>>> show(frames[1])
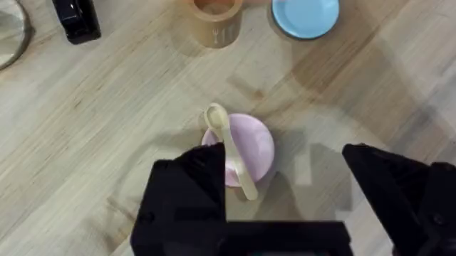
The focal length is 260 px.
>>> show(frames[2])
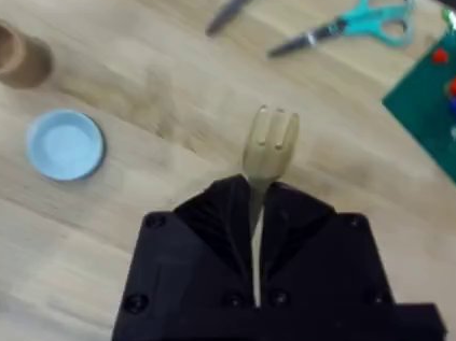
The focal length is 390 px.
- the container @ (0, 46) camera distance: 43 cm
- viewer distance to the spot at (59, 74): 46 cm
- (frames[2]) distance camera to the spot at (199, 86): 48 cm
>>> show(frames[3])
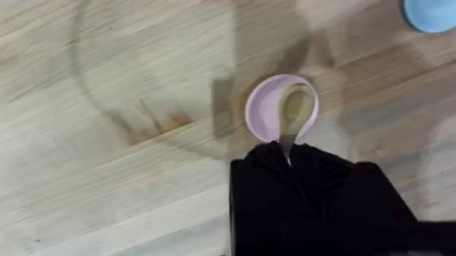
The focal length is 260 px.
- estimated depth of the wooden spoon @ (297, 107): 19 cm
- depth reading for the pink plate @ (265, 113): 29 cm
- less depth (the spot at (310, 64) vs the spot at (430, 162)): The spot at (310, 64)
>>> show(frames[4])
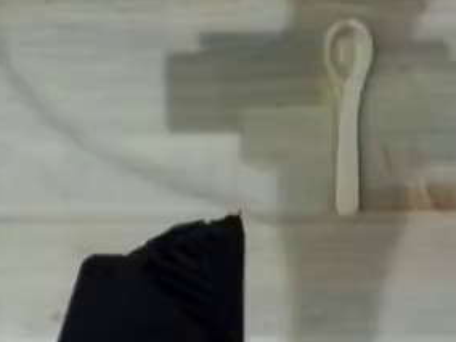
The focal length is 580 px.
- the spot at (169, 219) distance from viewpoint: 35 cm
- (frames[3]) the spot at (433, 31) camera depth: 26 cm
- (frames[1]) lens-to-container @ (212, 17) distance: 26 cm
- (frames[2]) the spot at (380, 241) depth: 51 cm
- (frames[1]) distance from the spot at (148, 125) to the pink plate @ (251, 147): 12 cm
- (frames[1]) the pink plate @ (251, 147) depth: 29 cm
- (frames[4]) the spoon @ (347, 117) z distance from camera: 32 cm
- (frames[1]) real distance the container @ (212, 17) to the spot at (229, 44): 6 cm
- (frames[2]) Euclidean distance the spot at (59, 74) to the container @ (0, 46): 6 cm
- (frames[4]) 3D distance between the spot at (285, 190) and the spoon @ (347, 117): 5 cm
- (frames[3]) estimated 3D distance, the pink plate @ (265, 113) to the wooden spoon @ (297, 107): 9 cm
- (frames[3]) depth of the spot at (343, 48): 27 cm
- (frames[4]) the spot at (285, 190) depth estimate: 34 cm
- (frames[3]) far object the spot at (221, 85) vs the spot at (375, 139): The spot at (375, 139)
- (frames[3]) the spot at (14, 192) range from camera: 30 cm
